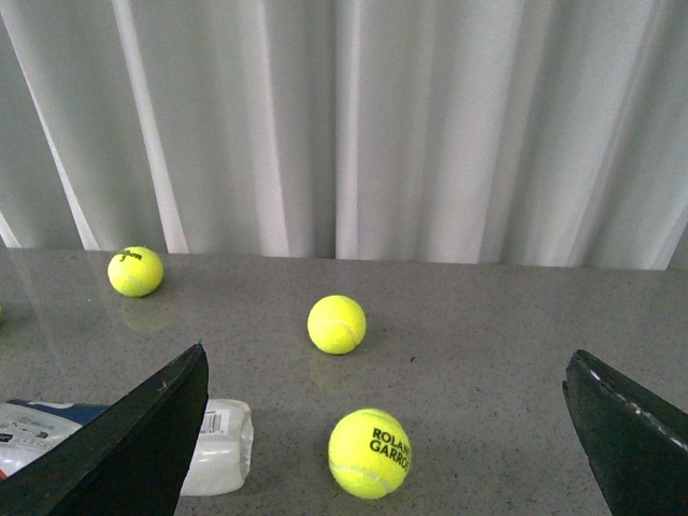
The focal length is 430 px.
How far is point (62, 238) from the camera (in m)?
0.73
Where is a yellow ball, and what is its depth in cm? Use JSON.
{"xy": [369, 450], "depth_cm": 32.7}
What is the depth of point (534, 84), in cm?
58.6
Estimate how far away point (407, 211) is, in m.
0.69
